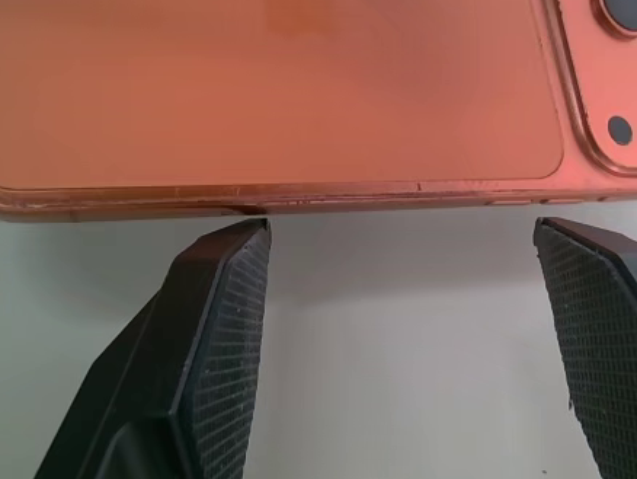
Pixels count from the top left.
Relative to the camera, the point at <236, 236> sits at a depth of 9.3 centimetres.
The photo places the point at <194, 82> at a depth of 9.7 centimetres.
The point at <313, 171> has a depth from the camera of 9.9 centimetres.
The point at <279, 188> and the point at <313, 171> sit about 0.7 centimetres from each other.
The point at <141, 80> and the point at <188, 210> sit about 2.3 centimetres from each other.
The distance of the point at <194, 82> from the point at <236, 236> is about 2.8 centimetres.
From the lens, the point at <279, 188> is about 9.7 centimetres away.
